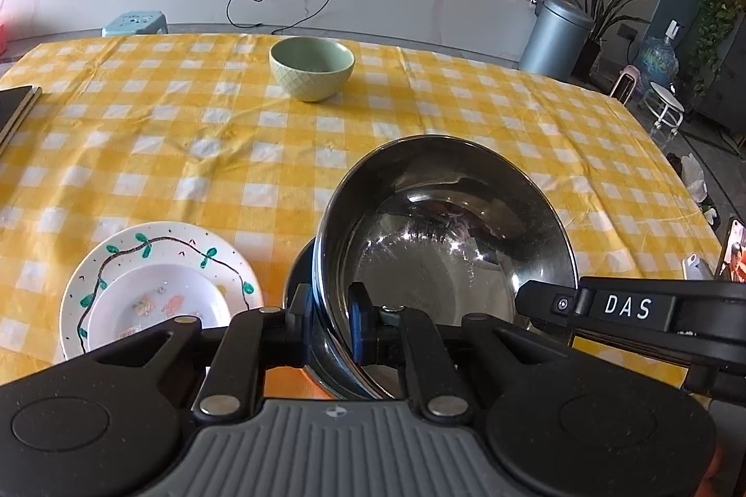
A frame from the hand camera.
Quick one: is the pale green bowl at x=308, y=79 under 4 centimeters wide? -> No.
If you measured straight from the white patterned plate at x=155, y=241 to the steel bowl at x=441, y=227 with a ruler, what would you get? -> 19.3 centimeters.
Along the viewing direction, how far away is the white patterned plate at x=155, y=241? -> 25.4 centimeters.
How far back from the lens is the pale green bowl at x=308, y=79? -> 37.5 centimeters.
